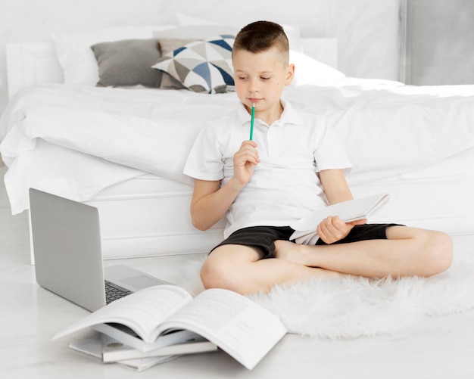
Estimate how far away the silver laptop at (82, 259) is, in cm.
257.0
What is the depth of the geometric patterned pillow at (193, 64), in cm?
389.1
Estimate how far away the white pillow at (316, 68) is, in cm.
413.1
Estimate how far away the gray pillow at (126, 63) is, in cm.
407.8
